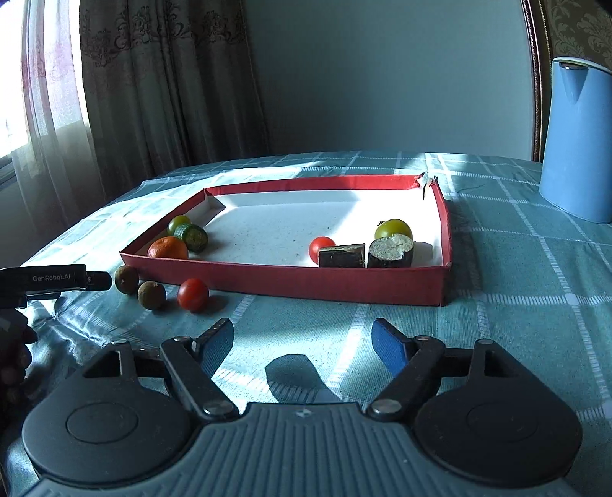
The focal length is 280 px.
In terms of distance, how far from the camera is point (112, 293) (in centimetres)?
26.2

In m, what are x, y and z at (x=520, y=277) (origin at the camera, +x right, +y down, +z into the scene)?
(0.185, 0.019, 0.191)

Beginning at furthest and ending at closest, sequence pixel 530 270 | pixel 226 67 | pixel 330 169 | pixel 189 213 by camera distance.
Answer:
pixel 226 67
pixel 330 169
pixel 189 213
pixel 530 270

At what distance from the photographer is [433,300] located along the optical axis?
7.29 inches

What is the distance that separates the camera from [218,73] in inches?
42.68

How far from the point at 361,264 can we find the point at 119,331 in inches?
8.13

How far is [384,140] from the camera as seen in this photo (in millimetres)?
1070

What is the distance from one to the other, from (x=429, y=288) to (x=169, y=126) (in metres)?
1.09

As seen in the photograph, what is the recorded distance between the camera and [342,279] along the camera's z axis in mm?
195

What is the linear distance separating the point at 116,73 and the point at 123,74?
4.2 cm

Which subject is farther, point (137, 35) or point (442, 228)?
point (137, 35)

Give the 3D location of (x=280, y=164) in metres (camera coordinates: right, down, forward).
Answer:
(-0.046, -0.197, 0.602)

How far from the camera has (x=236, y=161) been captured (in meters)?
0.71

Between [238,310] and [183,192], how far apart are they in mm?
412

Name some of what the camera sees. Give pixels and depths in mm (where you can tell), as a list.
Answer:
- blue jug [578,142]
- green tomato [177,222]: 320 mm
- red tray [344,286]: 198 mm
- red tomato [192,294]: 218 mm

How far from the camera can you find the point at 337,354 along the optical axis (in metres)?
0.17

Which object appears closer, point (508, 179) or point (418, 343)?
point (418, 343)

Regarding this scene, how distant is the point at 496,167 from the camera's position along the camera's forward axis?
0.45 meters
